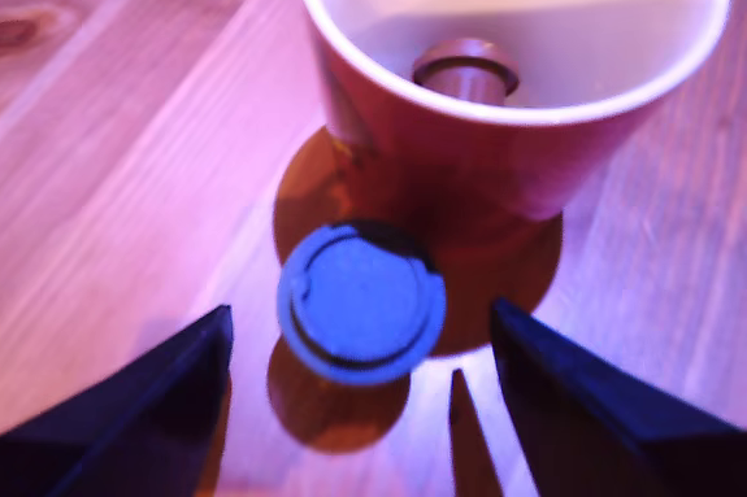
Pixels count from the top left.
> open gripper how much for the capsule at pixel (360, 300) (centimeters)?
3.6cm
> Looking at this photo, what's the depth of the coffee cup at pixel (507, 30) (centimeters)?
17.2cm
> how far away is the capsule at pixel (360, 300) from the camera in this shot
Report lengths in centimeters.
12.4cm
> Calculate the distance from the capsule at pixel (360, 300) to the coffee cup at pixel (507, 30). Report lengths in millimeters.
96mm
